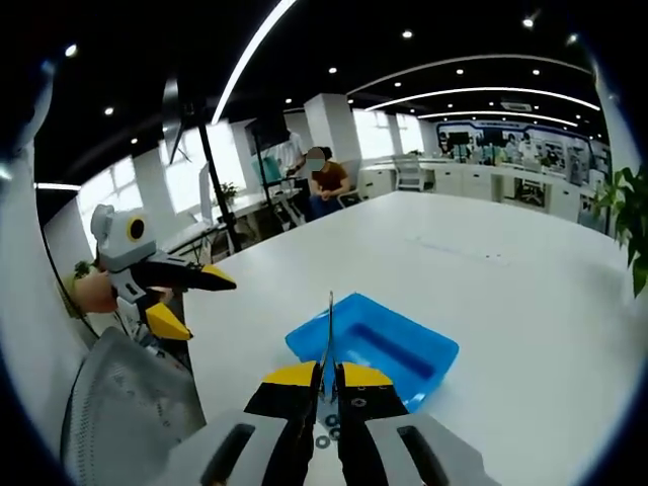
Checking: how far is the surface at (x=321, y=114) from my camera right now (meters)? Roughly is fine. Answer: I'd estimate 3.46 meters.
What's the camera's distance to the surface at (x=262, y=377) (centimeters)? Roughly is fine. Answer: 25 centimeters or so.
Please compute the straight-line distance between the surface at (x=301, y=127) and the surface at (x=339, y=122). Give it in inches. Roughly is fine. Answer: 45 inches or so.
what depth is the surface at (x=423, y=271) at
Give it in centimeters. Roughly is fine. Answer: 40 centimeters or so.
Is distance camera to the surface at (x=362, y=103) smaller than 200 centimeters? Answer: No
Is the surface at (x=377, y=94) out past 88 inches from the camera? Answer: Yes
